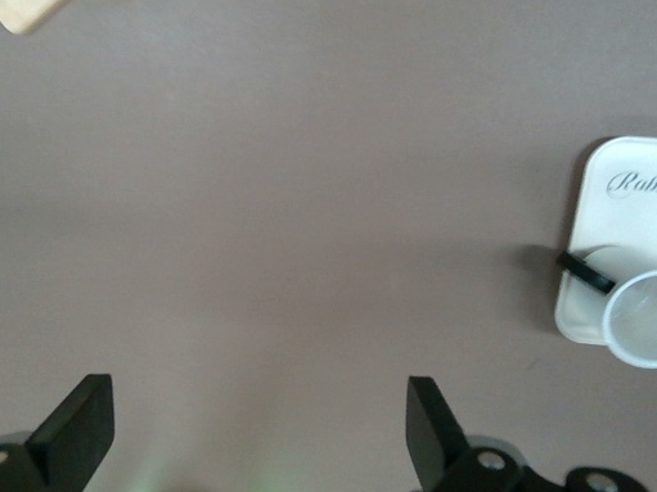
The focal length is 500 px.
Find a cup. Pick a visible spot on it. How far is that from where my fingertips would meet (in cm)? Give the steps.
Where the fingertips would meet: at (259, 403), depth: about 16.4 cm
Cup: at (644, 302), depth: about 52.1 cm
Ahead = object depth - fingertip depth = 52.1 - 16.4 = 35.7 cm
Right of the fingertips: about 38.4 cm
Down from the fingertips: about 3.0 cm
Straight-line distance = sqrt(ahead^2 + right^2 + down^2) = sqrt(35.7^2 + 38.4^2 + 3.0^2) = 52.5 cm
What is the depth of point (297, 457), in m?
0.618
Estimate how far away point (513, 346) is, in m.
0.553
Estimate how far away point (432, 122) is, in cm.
50.5
